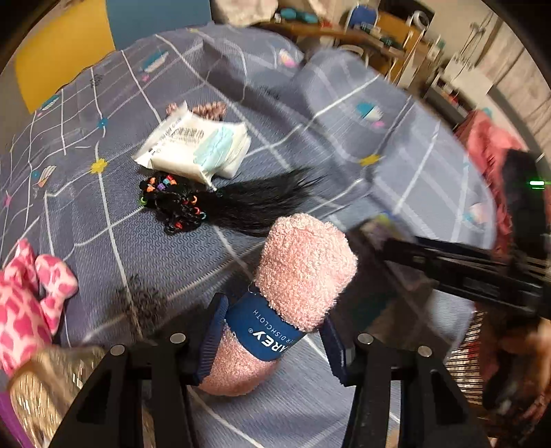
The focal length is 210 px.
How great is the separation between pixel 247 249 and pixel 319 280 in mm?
104

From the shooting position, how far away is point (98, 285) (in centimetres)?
15.4

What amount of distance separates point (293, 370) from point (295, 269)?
11.0 cm

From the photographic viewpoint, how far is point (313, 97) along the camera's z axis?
0.834ft

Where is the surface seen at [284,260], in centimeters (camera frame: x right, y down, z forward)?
(0.7, 1.0, 10.6)

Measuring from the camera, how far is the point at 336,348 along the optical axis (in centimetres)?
7.6

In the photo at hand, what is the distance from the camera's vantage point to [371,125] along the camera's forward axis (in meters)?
0.287

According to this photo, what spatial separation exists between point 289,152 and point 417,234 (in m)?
0.189

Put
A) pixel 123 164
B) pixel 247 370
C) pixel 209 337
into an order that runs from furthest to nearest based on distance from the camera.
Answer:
pixel 123 164 > pixel 247 370 > pixel 209 337

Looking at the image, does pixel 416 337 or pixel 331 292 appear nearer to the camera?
pixel 331 292

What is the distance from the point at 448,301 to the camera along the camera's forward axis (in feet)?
0.615

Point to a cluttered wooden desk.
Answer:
(344, 31)

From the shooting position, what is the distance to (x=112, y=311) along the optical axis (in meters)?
0.150

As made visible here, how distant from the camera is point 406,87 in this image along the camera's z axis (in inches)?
54.28

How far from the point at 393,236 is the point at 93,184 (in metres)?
0.340

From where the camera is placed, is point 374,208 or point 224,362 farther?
point 374,208

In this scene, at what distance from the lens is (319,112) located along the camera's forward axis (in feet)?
0.825

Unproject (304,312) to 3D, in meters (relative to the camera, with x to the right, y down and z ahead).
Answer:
(0.016, 0.034, 0.096)
